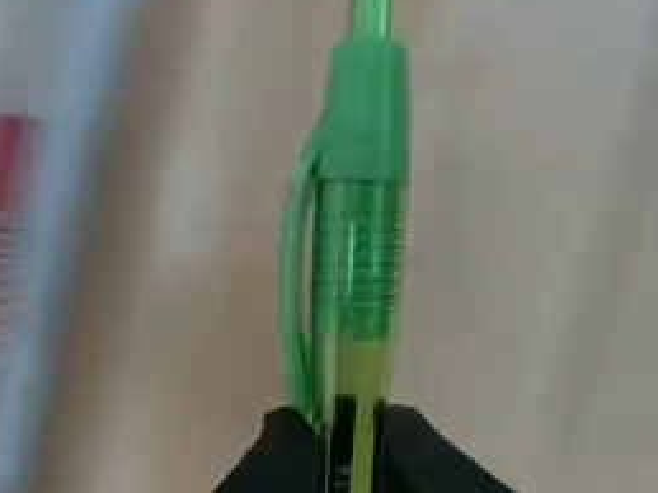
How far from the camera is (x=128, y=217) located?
0.167 meters

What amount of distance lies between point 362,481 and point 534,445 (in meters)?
0.080

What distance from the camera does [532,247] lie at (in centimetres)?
16.5

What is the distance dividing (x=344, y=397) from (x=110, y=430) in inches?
3.52

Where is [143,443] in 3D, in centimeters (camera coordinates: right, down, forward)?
(-3.9, 4.2, 16.9)

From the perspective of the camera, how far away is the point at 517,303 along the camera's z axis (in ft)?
0.545

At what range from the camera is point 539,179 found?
0.165m

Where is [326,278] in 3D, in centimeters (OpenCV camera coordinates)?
(0.0, 0.4, 9.8)

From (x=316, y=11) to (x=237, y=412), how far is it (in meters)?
0.082

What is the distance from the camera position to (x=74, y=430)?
6.67 inches

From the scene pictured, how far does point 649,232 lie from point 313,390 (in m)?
0.093

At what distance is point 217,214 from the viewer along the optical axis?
16.7 centimetres

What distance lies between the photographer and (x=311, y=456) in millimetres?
89

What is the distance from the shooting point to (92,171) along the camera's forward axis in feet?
0.548

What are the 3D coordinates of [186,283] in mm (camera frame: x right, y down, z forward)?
(-29, 8, 168)

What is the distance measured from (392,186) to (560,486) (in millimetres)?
98

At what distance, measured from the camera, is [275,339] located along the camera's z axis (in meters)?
0.168

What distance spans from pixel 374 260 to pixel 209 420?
0.281ft
